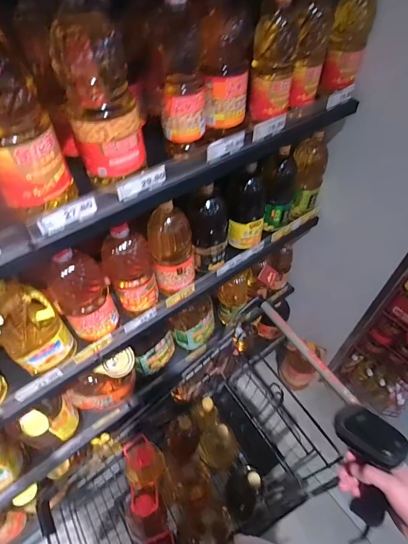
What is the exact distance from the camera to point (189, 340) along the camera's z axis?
43.45 inches

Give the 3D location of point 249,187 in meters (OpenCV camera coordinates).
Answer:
(0.111, -0.206, 0.796)

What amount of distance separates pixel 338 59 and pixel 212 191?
38.9 cm

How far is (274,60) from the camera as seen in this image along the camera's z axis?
1.906ft

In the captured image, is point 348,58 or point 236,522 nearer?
point 348,58

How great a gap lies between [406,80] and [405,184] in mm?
231

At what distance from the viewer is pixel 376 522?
1.558 ft

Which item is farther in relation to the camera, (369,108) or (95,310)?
(369,108)

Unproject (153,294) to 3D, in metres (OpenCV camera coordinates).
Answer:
(-0.125, 0.055, 0.800)

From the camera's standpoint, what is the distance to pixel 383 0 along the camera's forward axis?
0.69 metres

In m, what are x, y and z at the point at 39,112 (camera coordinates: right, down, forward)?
(-0.228, -0.220, 0.448)

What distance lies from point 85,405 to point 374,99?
3.761ft

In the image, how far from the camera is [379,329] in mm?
1129

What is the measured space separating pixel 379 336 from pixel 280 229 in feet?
1.80

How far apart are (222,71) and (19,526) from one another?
4.639ft

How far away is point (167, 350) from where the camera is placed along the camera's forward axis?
3.538 ft

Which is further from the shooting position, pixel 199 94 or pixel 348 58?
pixel 348 58

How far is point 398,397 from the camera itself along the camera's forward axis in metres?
1.20

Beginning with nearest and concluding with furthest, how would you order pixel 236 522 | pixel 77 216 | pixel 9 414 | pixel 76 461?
pixel 77 216 < pixel 9 414 < pixel 236 522 < pixel 76 461

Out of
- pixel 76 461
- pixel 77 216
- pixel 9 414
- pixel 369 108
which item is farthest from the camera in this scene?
pixel 76 461

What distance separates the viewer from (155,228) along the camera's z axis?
748 mm

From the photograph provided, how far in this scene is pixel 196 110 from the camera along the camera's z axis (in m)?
0.56

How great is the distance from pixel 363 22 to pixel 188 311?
83.8 cm
